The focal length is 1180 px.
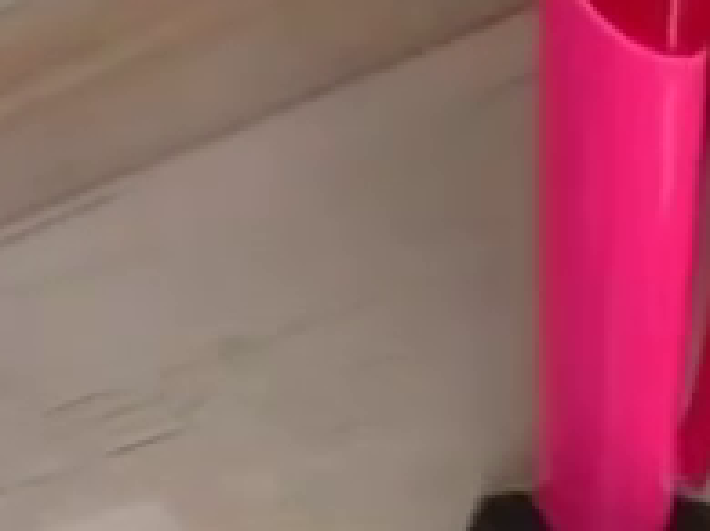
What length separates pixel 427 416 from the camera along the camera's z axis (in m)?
0.094

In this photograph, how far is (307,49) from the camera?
7.9 cm

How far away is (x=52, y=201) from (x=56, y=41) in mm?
12

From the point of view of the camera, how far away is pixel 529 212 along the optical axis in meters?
0.083

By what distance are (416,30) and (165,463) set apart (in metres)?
0.043

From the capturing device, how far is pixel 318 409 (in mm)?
95

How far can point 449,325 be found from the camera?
0.293ft

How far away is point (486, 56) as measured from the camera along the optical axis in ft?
0.255

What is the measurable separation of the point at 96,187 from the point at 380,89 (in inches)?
0.85

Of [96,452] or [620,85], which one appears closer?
[620,85]

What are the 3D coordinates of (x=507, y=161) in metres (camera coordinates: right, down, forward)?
(0.011, -0.007, 0.082)

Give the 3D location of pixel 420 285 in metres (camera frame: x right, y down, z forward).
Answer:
(0.005, 0.002, 0.088)

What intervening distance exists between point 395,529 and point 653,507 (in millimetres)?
23

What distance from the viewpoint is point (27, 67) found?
0.082 meters

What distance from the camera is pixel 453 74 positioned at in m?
0.079

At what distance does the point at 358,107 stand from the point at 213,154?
0.035 ft

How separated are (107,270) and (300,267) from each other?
0.014 meters

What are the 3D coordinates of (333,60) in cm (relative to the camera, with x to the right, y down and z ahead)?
(-0.1, -1.3, 7.9)

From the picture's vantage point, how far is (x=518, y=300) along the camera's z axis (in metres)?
0.088
